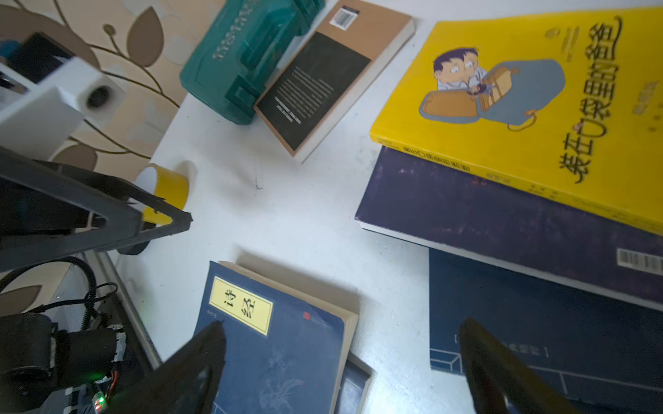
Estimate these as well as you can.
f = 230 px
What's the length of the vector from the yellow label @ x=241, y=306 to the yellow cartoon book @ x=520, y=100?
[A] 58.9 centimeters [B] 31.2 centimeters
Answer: B
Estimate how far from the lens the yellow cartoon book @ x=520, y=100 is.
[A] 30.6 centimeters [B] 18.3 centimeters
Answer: B
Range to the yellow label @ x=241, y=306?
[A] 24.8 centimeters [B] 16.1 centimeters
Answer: A
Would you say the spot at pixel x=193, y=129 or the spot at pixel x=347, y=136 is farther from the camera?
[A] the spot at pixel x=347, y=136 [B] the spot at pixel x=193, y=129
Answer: B
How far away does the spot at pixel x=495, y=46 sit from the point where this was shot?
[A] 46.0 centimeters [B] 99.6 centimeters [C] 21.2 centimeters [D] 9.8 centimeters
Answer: C
